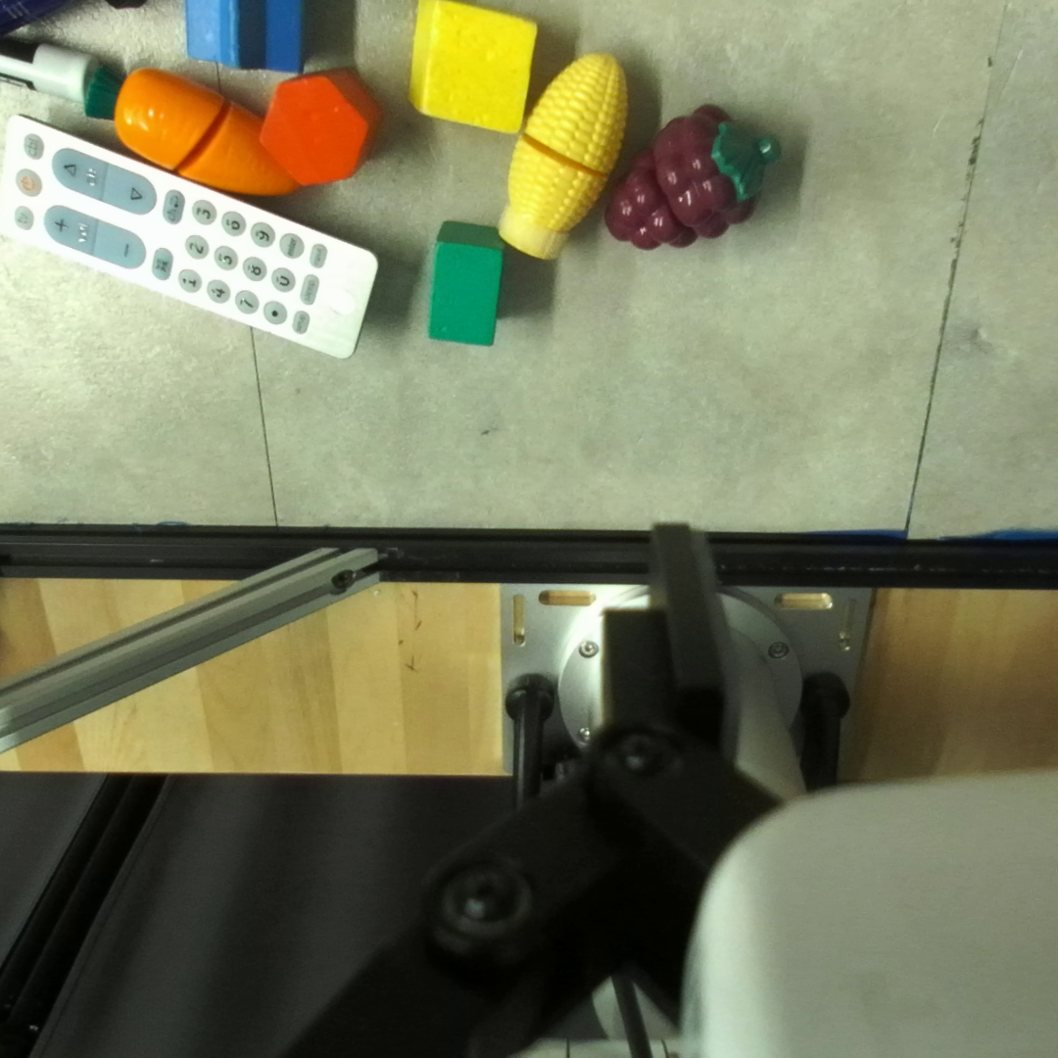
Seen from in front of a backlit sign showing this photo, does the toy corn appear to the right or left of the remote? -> right
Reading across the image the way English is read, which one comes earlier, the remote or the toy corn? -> the remote
